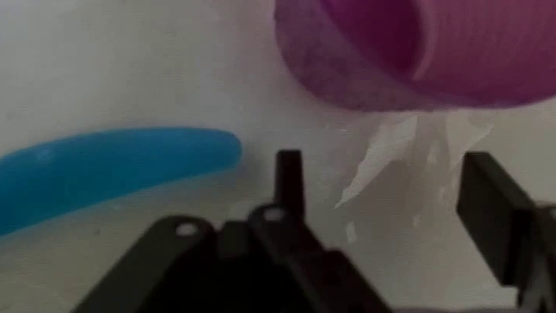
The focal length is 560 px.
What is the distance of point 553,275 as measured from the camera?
0.317 feet

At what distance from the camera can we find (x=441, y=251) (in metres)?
0.193

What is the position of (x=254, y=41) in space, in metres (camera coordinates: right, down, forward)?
(-0.008, -0.038, 0.184)

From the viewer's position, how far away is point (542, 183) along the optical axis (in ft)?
0.659

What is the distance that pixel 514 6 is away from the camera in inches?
5.79

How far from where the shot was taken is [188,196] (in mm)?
178

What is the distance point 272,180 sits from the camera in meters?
0.183

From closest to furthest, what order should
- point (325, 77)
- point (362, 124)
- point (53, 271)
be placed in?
point (325, 77) → point (53, 271) → point (362, 124)

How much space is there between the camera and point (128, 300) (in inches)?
3.82

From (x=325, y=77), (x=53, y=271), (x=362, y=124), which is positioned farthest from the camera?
(x=362, y=124)

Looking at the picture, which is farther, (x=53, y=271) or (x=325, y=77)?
(x=53, y=271)

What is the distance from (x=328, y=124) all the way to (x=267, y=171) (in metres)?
0.026

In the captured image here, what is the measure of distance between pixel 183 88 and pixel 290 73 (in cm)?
3.6

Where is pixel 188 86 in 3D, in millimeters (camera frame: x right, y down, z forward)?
(-29, -22, 179)

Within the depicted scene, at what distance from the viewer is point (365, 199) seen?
189 mm

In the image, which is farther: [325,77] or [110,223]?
[110,223]

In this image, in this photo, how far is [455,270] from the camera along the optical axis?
7.60 inches

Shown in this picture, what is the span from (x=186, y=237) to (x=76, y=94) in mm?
80

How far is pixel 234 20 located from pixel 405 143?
71 mm

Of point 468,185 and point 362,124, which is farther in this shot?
point 362,124

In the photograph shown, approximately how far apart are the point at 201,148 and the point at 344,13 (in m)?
0.065

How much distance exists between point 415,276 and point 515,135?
2.43 inches

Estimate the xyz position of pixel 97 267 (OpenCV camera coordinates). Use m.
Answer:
(-0.054, 0.033, 0.172)
